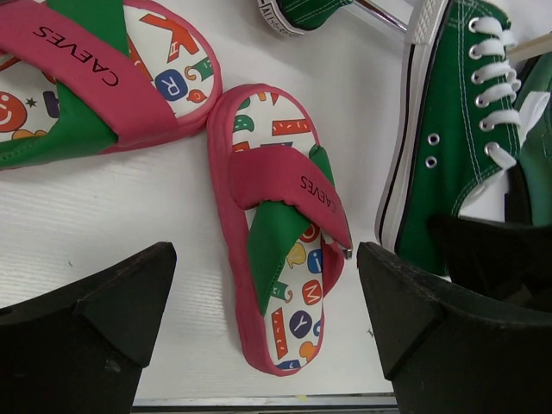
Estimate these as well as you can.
Seen from the wrist camera, should the robot steer its gripper left or right to retreat from the green canvas sneaker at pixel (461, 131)? -> Left
Relative to the green canvas sneaker, is the camera's pointing error a leftward one? -> Yes
